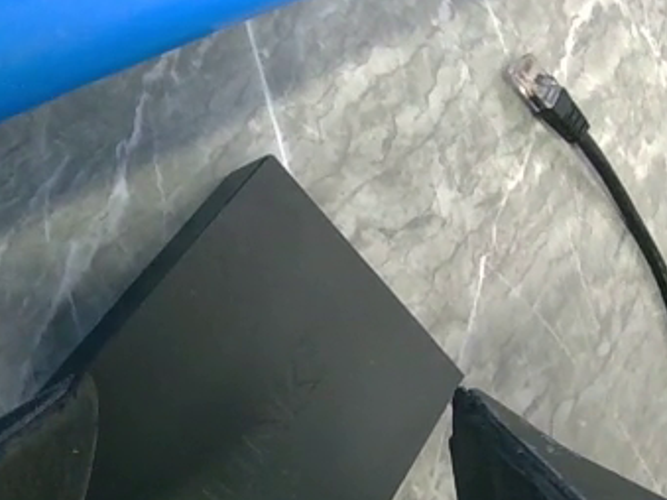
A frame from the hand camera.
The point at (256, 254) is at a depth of 218 mm.
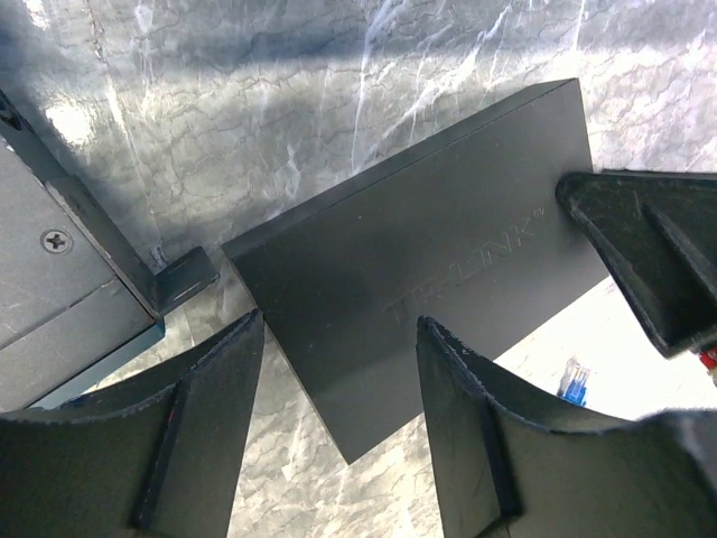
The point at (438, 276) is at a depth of 174 mm.
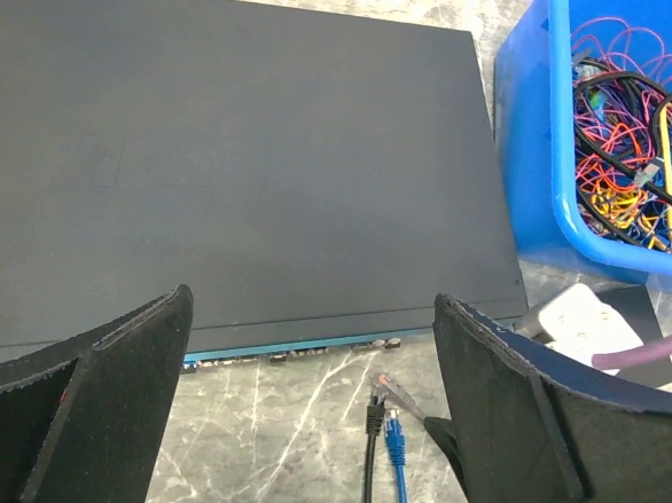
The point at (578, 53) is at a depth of 483 mm.
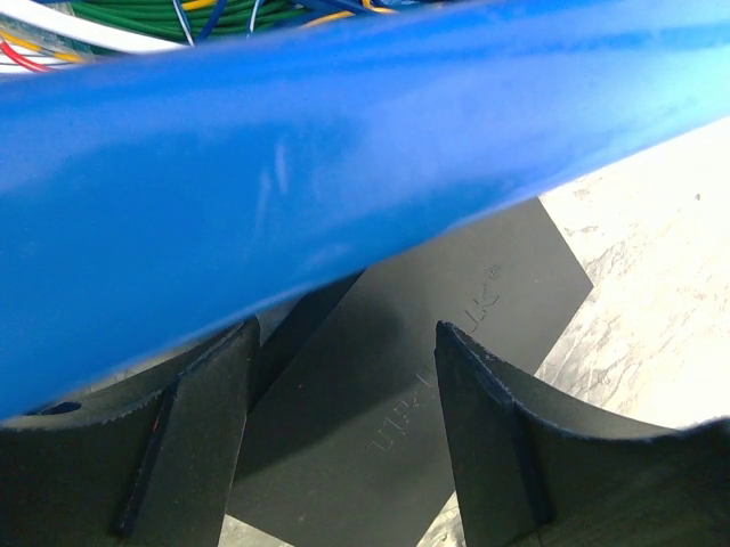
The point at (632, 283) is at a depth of 263 mm.
